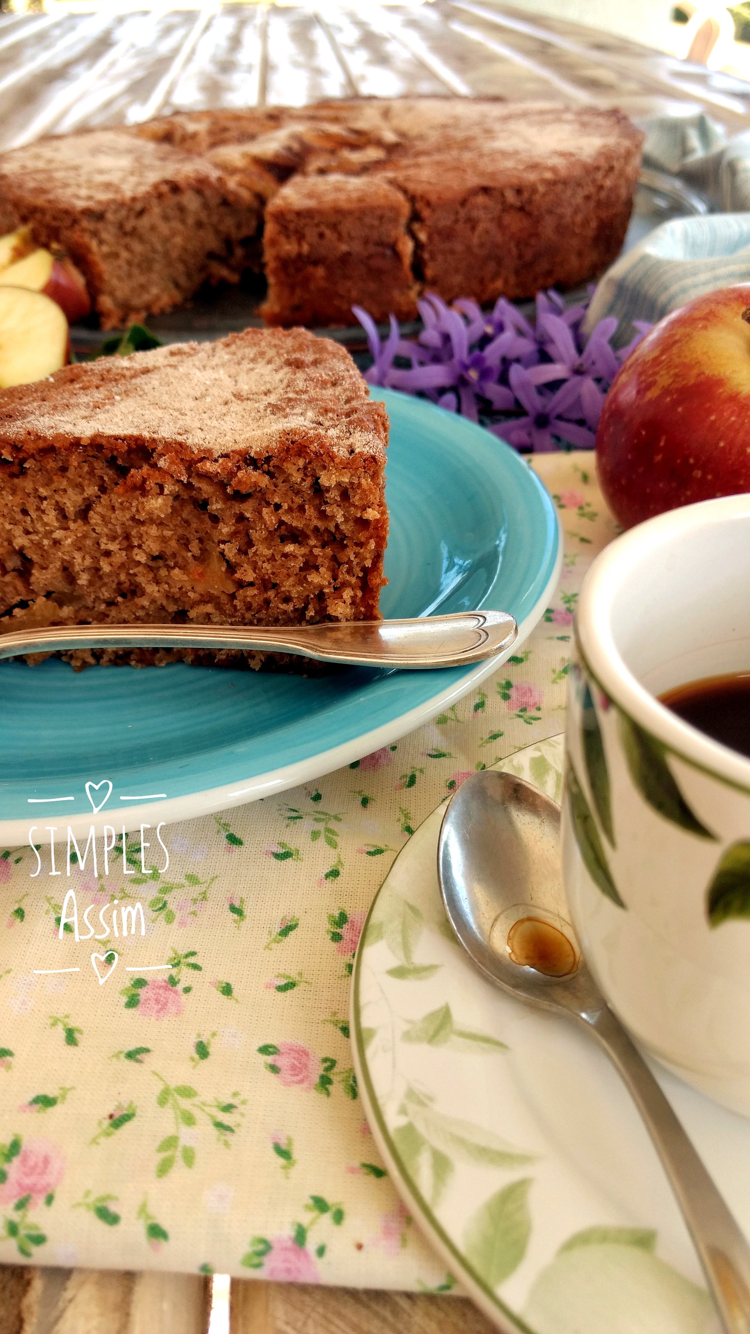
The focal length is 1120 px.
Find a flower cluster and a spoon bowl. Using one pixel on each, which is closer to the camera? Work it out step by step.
Flower cluster: at (505, 367), depth ≈ 39.5 cm
Spoon bowl: at (513, 893), depth ≈ 18.5 cm
Depths: 18.5 < 39.5
Closer: spoon bowl
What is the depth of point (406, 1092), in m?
0.154
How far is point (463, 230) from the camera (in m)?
0.489
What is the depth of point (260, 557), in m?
0.265
